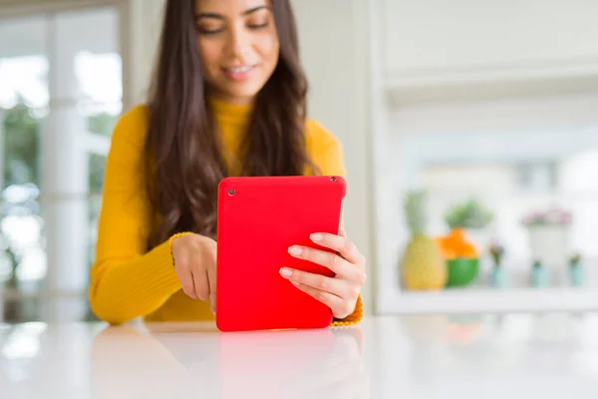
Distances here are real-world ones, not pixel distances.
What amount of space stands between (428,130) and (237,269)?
211cm

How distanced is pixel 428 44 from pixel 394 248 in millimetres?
874

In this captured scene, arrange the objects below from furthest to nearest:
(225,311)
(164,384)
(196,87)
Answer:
(196,87)
(225,311)
(164,384)

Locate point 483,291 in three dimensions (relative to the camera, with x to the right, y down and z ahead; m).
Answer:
(0.68, 0.34, 2.32)

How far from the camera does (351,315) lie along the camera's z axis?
1.00 meters

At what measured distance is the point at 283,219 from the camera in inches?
32.5

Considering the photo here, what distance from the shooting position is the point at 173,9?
56.4 inches

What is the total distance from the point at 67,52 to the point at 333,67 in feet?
4.34

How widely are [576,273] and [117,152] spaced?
1.91m

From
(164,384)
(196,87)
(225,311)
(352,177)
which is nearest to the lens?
(164,384)

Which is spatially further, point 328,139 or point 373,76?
point 373,76

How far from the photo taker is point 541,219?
2586mm

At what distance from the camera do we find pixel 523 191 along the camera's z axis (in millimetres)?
2762

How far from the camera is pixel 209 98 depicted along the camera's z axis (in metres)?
1.55

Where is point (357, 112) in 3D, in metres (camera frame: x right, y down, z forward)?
(0.22, -0.33, 2.40)

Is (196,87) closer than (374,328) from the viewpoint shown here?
No

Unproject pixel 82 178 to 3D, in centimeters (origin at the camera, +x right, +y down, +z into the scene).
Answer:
(-100, -10, 289)

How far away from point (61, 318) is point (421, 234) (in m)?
1.64

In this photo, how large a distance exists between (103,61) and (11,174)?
691 mm

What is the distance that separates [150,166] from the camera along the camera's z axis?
4.61 ft

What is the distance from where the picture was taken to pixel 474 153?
2.82 m

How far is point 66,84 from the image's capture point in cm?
293

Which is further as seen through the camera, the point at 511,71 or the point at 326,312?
the point at 511,71
